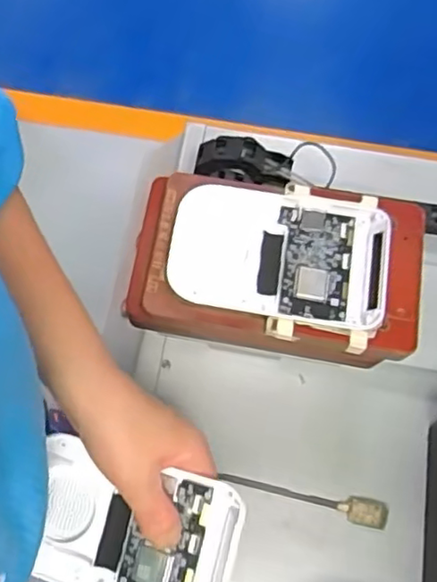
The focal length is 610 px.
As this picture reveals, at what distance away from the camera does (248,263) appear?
0.47 m

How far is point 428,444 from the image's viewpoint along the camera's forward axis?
20.86 inches

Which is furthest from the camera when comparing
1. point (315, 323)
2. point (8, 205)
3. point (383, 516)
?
point (383, 516)

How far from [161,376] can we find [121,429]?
14.7 cm

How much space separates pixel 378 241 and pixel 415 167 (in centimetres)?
17.5

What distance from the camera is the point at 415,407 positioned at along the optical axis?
540mm

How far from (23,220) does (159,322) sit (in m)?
0.13

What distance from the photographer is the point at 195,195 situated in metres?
0.47

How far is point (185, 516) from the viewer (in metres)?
0.41

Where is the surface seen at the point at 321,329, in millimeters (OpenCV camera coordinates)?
(73, 28, 448)

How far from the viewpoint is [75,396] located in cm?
37.7

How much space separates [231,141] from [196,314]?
162mm

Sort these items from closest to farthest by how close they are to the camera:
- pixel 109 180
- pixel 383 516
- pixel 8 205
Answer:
pixel 8 205 < pixel 383 516 < pixel 109 180

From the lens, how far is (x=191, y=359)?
0.53 metres

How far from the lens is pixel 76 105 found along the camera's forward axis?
70.20 inches

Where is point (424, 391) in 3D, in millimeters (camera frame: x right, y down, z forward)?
(177, 87, 547)

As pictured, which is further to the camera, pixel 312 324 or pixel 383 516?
pixel 383 516

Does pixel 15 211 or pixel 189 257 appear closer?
pixel 15 211

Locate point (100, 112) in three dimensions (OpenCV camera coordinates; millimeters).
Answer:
(-350, -531, 1784)

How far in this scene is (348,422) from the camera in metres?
0.53

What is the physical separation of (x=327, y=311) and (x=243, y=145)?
0.543 ft

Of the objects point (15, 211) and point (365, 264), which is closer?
point (15, 211)

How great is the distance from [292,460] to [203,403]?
89mm
